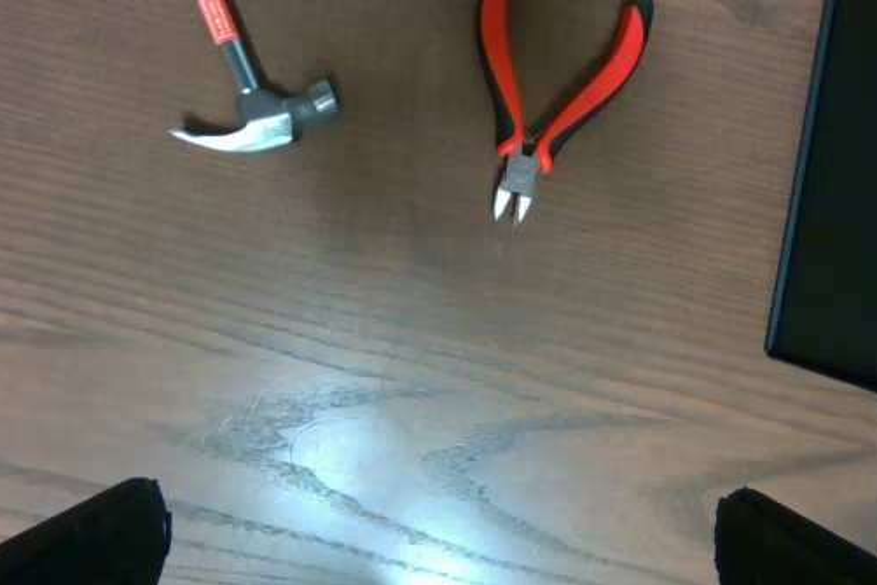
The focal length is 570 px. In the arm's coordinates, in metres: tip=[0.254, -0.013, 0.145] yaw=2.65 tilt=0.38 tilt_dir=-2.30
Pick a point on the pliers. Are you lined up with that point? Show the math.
Pliers: at (530, 149)
Going straight down, the gripper lands at: (410, 359)
Error right in the picture ≈ 0.049 m
Error up in the picture ≈ 0.091 m
Picture right, in the arm's axes = (cos(yaw), sin(yaw)) = (cos(2.65), sin(2.65)) = (-0.882, 0.472)
Picture up, in the arm's axes = (-sin(yaw), cos(yaw)) = (-0.472, -0.882)
Move = error right × picture right + error up × picture up = 0.049 × (-0.882, 0.472) + 0.091 × (-0.472, -0.882) = (-0.086, -0.057) m
Target = tip + move = (0.254, -0.013) + (-0.086, -0.057) = (0.168, -0.070) m
Distance to move = √((-0.086)² + (-0.057)²) = 0.103 m
Lined up (within 0.02 m)? 0.103 ≥ 0.02, so no
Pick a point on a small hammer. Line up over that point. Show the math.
Small hammer: at (276, 116)
Going straight down, the gripper lands at: (410, 359)
Error right in the picture ≈ -0.055 m
Error up in the picture ≈ 0.100 m
Picture right, in the arm's axes = (cos(yaw), sin(yaw)) = (cos(2.65), sin(2.65)) = (-0.882, 0.472)
Picture up, in the arm's axes = (-sin(yaw), cos(yaw)) = (-0.472, -0.882)
Move = error right × picture right + error up × picture up = -0.055 × (-0.882, 0.472) + 0.100 × (-0.472, -0.882) = (0.001, -0.114) m
Target = tip + move = (0.254, -0.013) + (0.001, -0.114) = (0.255, -0.127) m
Distance to move = √(0.001² + (-0.114)²) = 0.114 m
Already lined up (within 0.02 m)? 0.114 ≥ 0.02, so no
